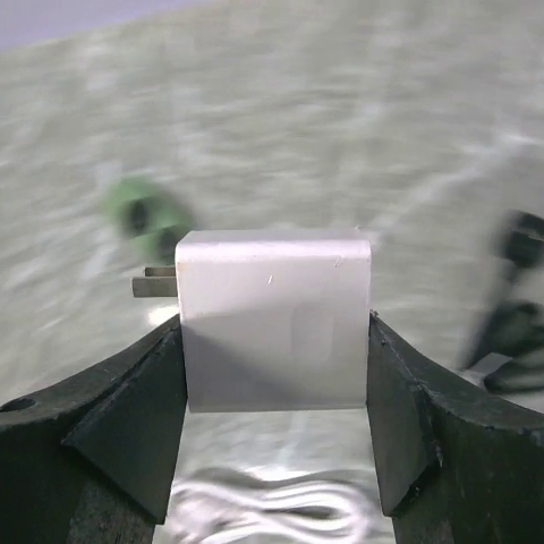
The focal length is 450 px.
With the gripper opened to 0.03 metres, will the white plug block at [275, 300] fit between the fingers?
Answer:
No.
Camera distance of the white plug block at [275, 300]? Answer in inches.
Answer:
Approx. 5.0 inches.
